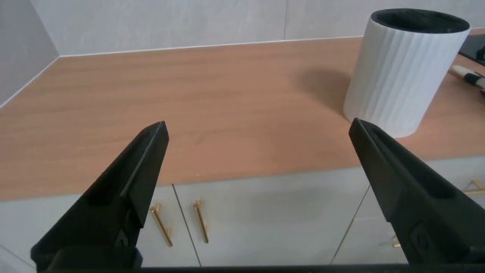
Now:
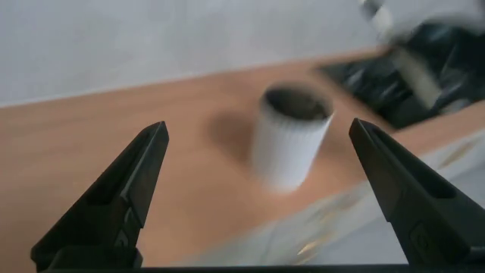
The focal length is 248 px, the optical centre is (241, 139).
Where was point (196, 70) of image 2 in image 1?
[295, 37]
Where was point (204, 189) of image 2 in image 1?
[291, 119]
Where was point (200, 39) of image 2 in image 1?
[303, 3]
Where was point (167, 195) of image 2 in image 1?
[253, 118]
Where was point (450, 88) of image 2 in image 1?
out of view
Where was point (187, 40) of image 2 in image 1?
[290, 3]
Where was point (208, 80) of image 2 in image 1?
[306, 47]
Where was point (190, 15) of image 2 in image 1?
out of view
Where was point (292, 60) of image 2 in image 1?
hidden
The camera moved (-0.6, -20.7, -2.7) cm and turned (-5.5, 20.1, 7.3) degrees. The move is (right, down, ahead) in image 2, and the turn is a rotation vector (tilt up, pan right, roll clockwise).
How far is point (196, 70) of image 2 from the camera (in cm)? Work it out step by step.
Same point in image 1: (295, 37)
Lens distortion: small
With the camera's turn undone = (295, 37) rotated by (5.5, -20.1, -7.3) degrees = (192, 8)
Disparity in y = 8 - 70 = -62 px
Pixels from centre = 8 - 139 = -131 px
Depth = (focal length * move down - pixels from centre * move ahead) / disparity = (248 * (-20.7) - (-131) * (-2.7)) / (-62) = (-5133.6 - 353.7) / (-62) = -5487.3 / (-62) = 88.5 cm
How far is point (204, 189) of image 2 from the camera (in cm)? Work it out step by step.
Same point in image 1: (291, 119)
Lens distortion: small
With the camera's turn undone = (291, 119) rotated by (5.5, -20.1, -7.3) degrees = (199, 94)
Disparity in y = 94 - 189 = -95 px
Pixels from centre = 94 - 139 = -45 px
Depth = (focal length * move down - pixels from centre * move ahead) / disparity = (248 * (-20.7) - (-45) * (-2.7)) / (-95) = (-5133.6 - 121.5) / (-95) = -5255.1 / (-95) = 55.3 cm
